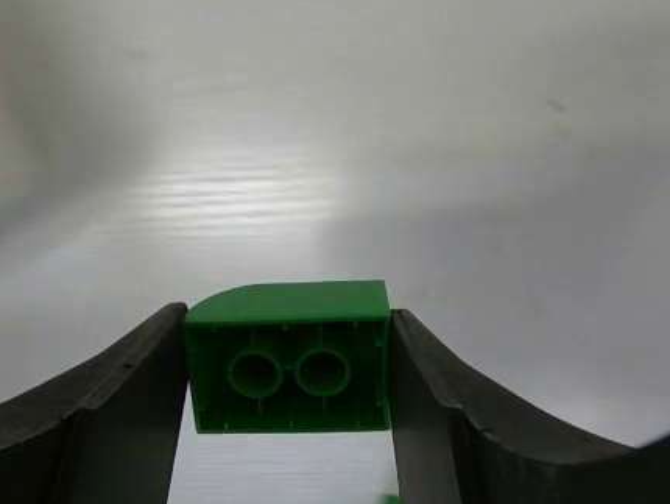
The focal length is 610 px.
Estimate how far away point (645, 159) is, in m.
0.229
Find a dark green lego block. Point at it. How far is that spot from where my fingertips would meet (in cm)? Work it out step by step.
Where the fingertips would meet: pixel (287, 321), depth ≈ 14.9 cm
Dark green lego block: pixel (285, 356), depth ≈ 13.3 cm
Forward = object depth - fingertip depth = 13.3 - 14.9 = -1.6 cm
Right of the fingertips ≈ 0.0 cm
Down from the fingertips ≈ 0.6 cm
Total distance = sqrt(forward^2 + right^2 + down^2) = sqrt((-1.6)^2 + 0.0^2 + 0.6^2) = 1.7 cm
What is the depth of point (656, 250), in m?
0.233
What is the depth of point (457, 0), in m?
0.232
